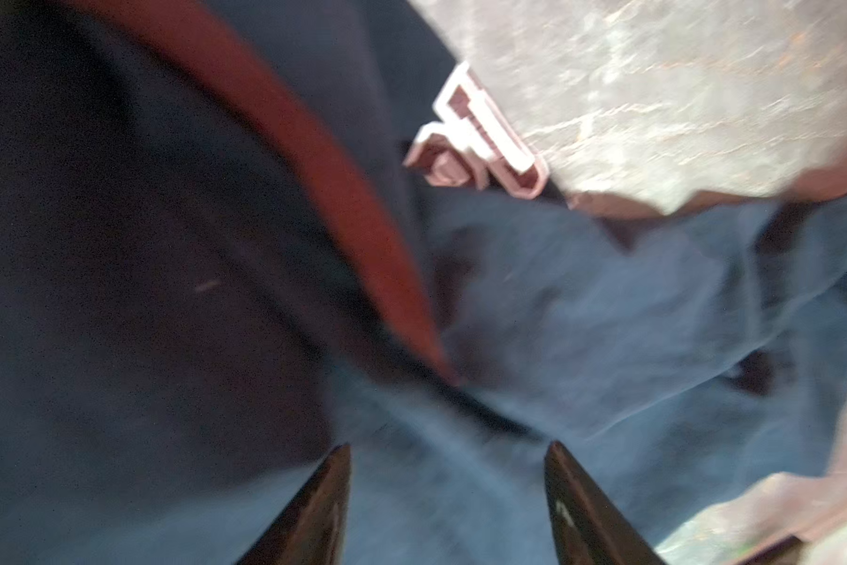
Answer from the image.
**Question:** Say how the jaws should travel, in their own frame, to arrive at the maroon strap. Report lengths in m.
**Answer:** You'd move 0.075 meters to the left, 0.107 meters up and 0.043 meters forward.

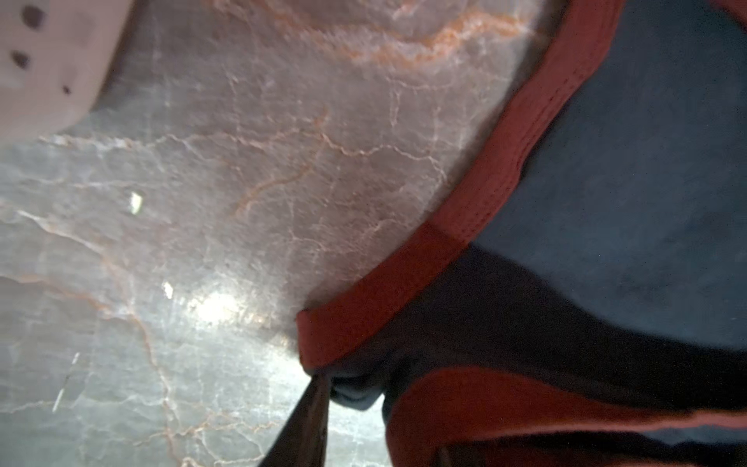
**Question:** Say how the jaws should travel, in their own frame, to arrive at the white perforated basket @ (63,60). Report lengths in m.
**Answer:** You'd move 0.087 meters to the left, 0.095 meters up and 0.024 meters forward.

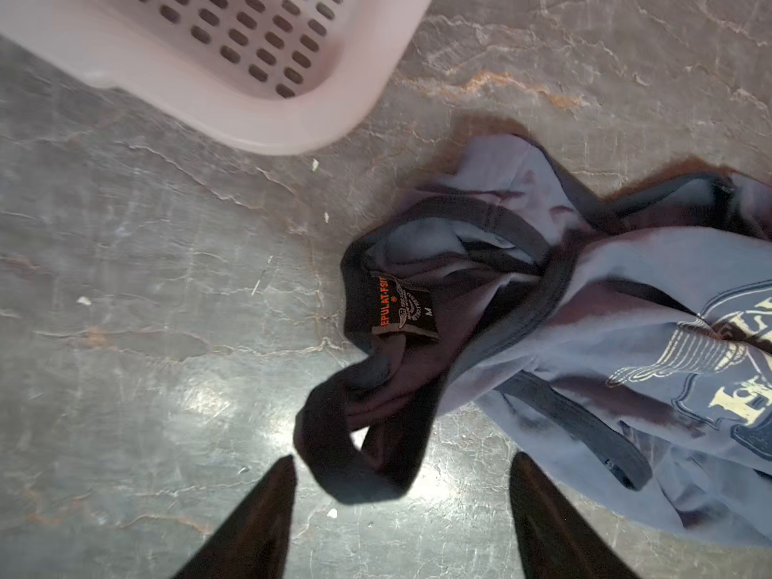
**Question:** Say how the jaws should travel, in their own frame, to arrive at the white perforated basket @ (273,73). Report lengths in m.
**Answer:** You'd move 0.072 meters to the left, 0.106 meters up and 0.148 meters forward.

